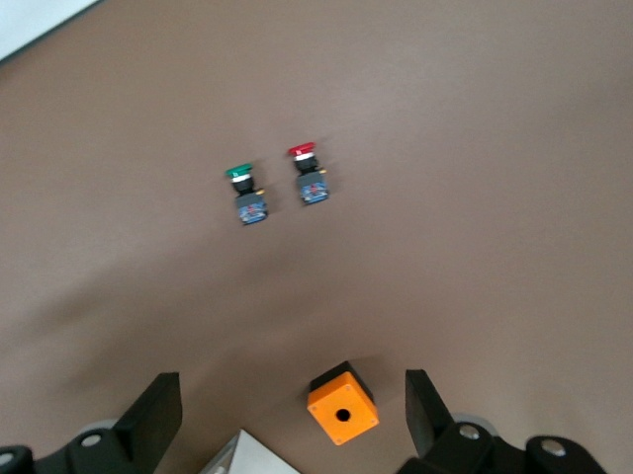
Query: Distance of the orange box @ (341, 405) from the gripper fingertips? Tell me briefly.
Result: 41.9 cm.
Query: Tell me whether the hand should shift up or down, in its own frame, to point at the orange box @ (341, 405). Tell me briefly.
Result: It's down.
